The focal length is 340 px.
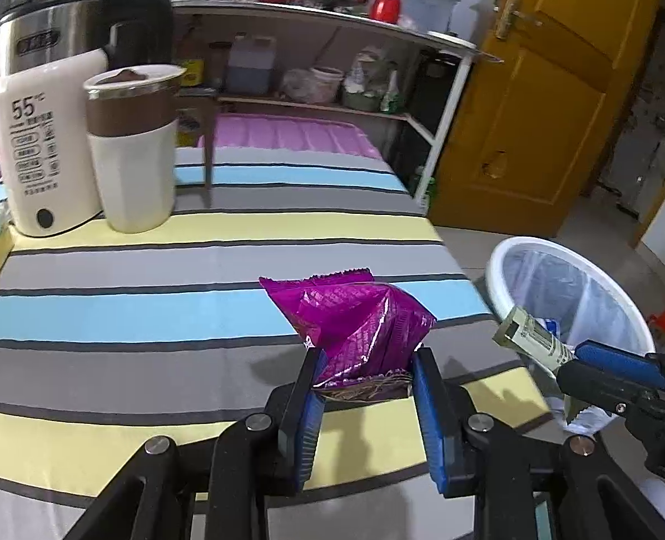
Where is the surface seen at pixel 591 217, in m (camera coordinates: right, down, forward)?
(1.953, -0.404, 2.025)

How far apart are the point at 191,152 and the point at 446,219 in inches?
44.79

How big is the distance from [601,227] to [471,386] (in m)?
2.574

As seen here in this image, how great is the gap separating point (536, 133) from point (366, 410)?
1355mm

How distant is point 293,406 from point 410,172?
1278 millimetres

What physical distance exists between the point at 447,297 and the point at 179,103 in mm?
281

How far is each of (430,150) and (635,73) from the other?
3.713 feet

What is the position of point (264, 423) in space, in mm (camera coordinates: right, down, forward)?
(-18, 39, 79)

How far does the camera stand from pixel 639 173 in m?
2.310

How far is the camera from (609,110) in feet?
3.334

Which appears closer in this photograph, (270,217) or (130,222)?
(130,222)

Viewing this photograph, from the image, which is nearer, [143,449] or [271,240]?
[143,449]

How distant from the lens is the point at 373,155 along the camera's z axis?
98.1 cm

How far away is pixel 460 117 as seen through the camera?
1.061 m

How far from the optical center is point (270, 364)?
207mm

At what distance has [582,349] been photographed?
148mm

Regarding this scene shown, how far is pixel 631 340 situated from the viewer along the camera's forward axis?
0.298m

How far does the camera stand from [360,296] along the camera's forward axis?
0.114 m

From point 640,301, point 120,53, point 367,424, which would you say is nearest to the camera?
point 367,424

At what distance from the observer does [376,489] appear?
0.155 m

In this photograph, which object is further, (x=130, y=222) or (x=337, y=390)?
(x=130, y=222)

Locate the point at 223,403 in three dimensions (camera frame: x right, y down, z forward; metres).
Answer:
(-0.064, 0.076, 0.181)

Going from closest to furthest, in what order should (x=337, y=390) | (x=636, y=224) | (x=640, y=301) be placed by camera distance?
(x=337, y=390)
(x=640, y=301)
(x=636, y=224)
